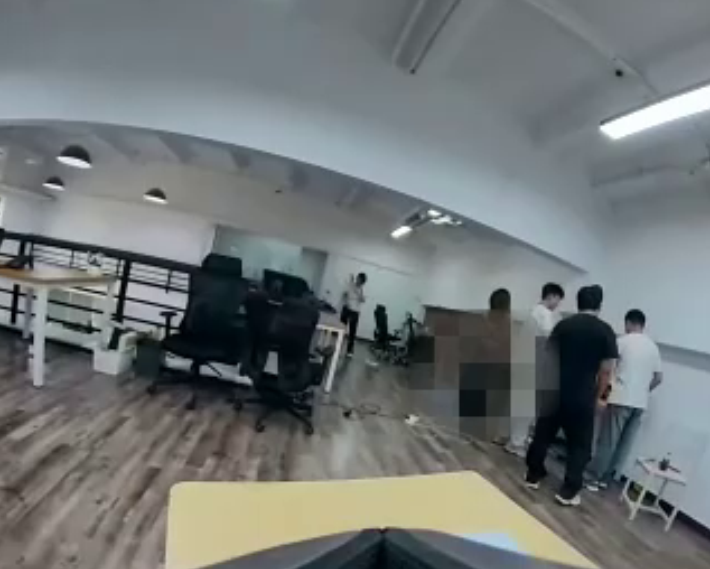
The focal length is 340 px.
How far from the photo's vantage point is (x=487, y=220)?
11.482 feet

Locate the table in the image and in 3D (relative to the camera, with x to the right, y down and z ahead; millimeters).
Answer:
(328, 523), at (-44, 328, 393)

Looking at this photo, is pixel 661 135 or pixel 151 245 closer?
pixel 661 135

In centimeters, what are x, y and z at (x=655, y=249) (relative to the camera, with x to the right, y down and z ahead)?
(330.8, -57.3, 303.9)

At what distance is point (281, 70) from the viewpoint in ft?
10.54

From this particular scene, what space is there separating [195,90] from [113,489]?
11.049 feet

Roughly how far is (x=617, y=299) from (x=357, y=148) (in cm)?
336.2

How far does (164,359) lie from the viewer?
286.9 cm

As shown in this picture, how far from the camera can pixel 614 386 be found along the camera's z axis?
2.52 meters

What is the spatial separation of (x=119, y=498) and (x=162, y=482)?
0.23 metres

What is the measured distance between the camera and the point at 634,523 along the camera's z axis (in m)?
1.68

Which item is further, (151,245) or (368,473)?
(151,245)

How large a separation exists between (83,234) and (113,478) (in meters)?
6.13

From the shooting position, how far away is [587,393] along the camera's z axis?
2101 millimetres

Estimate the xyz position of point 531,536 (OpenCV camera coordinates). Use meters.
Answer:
(0.306, 0.425, 0.427)

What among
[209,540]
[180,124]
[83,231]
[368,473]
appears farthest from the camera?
[83,231]

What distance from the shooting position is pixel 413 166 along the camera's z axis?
3.40 metres

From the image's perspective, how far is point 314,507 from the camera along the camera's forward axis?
0.42 metres
